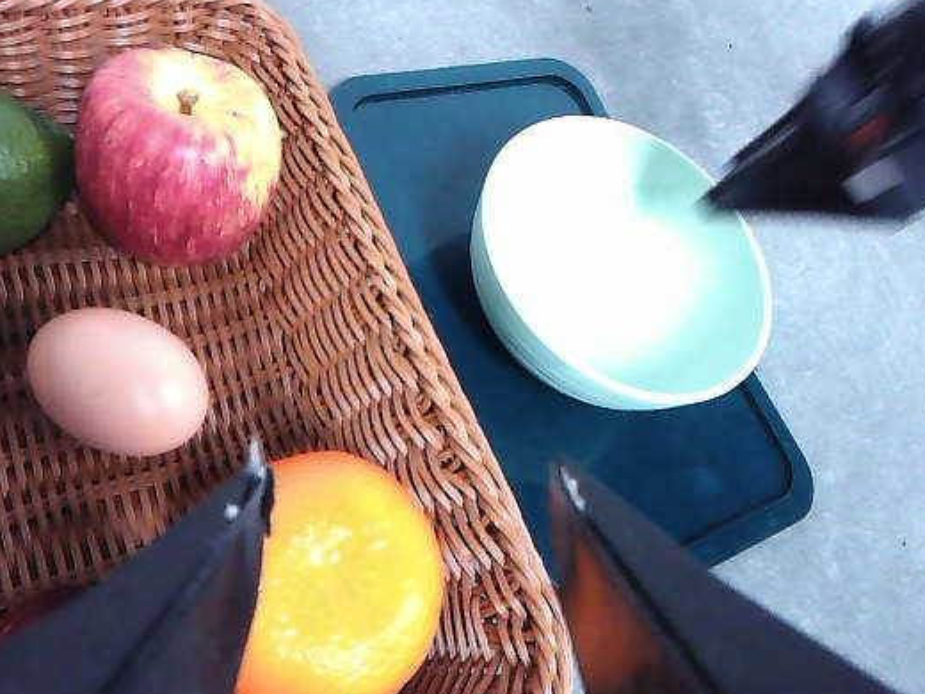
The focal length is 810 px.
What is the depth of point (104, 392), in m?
0.251
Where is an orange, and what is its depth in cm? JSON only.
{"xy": [349, 604], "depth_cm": 22.7}
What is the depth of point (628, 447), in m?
0.369
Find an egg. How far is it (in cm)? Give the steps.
Pixel: (112, 374)
Edges: (29, 352), (205, 410)
Size in the image = √((205 − 29)² + (410 − 352)²) = 185 px
Actual size ≈ 5.8 cm
Distance from the camera = focal length × actual size ÷ size in the image = 810 × 5.8 ÷ 185 = 25.4 cm
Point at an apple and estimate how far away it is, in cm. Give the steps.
Pixel: (178, 132)
Edges: (177, 50), (177, 264)
Size in the image = 264 − 50 = 214 px
Actual size ≈ 7.6 cm
Distance from the camera = focal length × actual size ÷ size in the image = 810 × 7.6 ÷ 214 = 28.8 cm
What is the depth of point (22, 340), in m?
0.288
